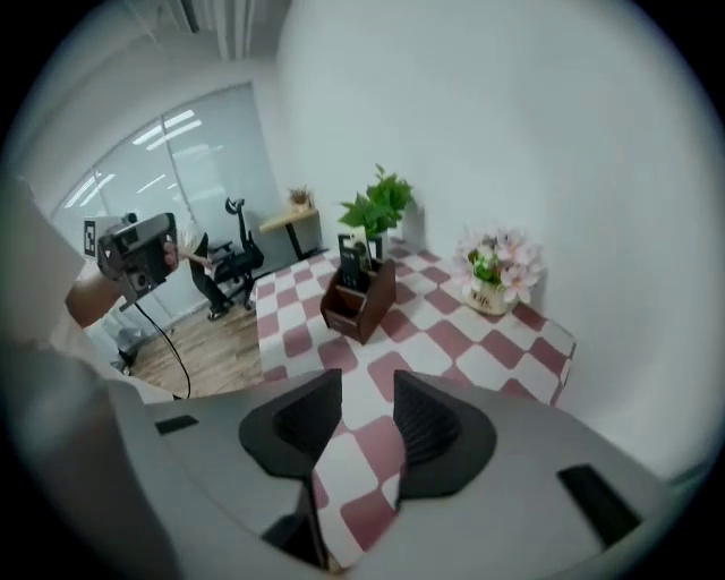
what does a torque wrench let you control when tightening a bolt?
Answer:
The tightening torque
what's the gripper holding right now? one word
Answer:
Nothing
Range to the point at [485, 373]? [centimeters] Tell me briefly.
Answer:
Depth: 25.8cm.
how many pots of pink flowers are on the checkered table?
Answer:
Just one
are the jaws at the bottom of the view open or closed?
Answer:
The jaws are open, with a gap between them.
